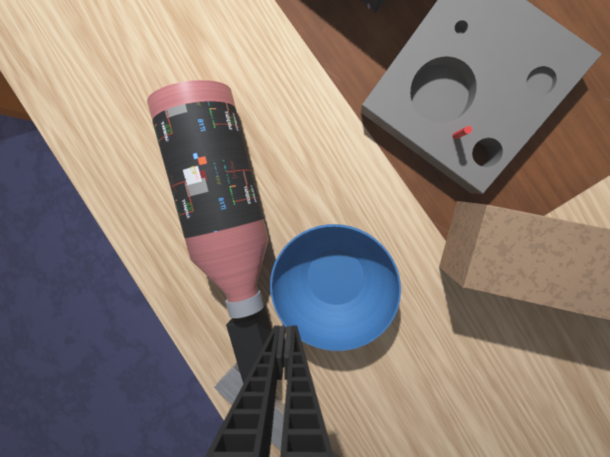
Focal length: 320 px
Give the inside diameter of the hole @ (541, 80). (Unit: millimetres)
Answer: 20
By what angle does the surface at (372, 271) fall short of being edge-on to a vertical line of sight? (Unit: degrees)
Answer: 55
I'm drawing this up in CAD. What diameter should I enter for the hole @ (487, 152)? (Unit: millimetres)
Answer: 21
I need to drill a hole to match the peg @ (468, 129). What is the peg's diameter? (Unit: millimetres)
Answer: 5
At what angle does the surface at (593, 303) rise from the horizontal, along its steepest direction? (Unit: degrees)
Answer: 0
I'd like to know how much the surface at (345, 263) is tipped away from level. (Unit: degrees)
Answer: 0
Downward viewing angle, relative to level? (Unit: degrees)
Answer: 79
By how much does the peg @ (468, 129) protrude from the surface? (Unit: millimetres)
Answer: 25
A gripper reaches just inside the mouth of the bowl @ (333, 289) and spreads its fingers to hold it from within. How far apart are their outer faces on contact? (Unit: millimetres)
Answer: 100
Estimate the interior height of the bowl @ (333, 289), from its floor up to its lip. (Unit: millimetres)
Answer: 34
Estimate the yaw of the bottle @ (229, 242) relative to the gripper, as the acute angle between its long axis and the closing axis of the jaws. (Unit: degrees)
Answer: 77
